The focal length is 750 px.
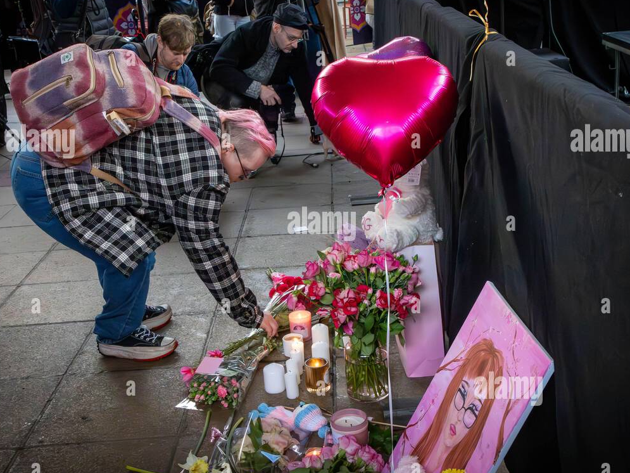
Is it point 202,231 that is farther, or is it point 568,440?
point 202,231

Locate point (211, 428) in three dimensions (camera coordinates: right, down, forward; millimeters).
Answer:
(-438, 809, 3139)

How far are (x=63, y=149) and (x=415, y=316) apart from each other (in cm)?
165

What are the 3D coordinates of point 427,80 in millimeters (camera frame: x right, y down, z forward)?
(419, -581, 2801)

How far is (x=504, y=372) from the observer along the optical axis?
233cm

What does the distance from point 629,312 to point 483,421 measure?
0.87m

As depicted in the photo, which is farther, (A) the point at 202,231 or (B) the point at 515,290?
(A) the point at 202,231

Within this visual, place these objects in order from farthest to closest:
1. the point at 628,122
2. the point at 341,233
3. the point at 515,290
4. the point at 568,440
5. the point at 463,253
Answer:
the point at 341,233 → the point at 463,253 → the point at 515,290 → the point at 568,440 → the point at 628,122

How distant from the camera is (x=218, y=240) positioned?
3.20 m

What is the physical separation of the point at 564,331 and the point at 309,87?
16.9 feet

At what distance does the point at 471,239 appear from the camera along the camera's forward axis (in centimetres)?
291

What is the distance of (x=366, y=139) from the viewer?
9.23 feet

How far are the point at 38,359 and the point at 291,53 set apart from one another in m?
3.65

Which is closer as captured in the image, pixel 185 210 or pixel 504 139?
pixel 504 139

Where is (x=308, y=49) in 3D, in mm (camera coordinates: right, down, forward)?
(-59, -1736, 7000)

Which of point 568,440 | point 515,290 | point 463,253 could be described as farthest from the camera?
point 463,253

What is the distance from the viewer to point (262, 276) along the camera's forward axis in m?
4.64

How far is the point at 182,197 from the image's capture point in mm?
3150

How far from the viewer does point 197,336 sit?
4.01 meters

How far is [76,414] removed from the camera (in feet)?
11.1

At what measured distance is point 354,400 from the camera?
130 inches

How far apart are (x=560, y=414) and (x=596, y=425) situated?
0.84 ft

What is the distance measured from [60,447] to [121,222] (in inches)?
38.9
